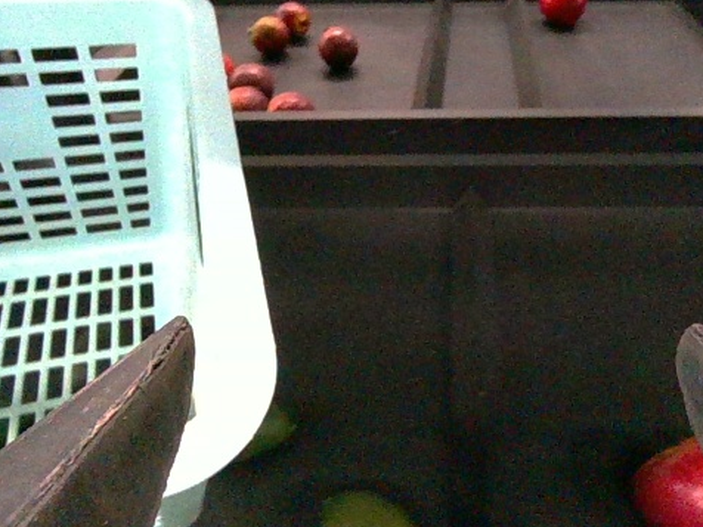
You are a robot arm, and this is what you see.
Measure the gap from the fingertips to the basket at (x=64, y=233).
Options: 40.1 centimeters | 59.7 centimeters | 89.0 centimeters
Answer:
40.1 centimeters
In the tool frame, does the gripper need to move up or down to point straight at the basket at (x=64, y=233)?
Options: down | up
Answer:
down
